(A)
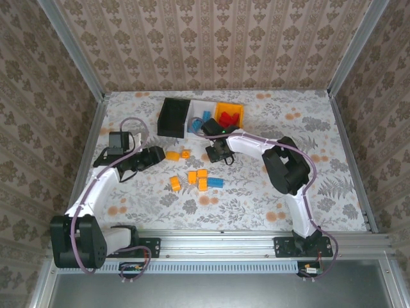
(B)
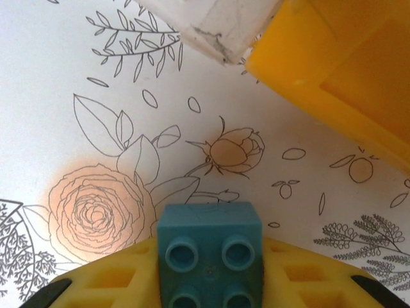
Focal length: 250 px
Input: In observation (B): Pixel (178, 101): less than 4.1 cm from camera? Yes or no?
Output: no
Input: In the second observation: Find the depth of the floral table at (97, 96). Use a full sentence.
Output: The scene depth at the floral table at (97, 96) is 8.7 cm.
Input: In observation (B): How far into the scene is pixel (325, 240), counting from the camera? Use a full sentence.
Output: The z-distance from the camera to pixel (325, 240) is 9.4 cm.
